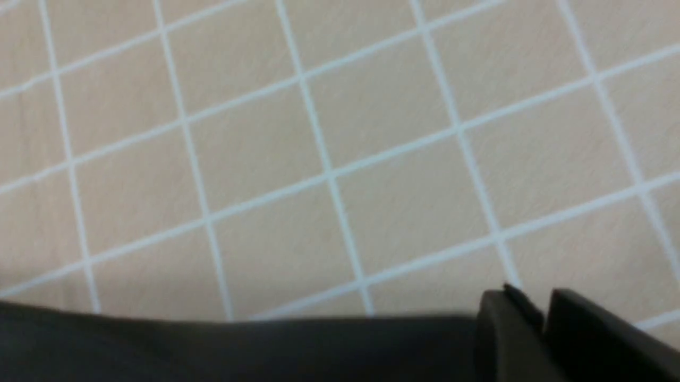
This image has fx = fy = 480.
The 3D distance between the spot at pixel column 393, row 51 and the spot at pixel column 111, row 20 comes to 12.8 cm.
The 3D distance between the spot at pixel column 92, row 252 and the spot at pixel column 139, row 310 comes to 3.2 cm.
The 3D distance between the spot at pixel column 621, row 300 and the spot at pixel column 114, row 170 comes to 20.0 cm.
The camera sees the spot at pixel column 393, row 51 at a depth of 19.3 cm.
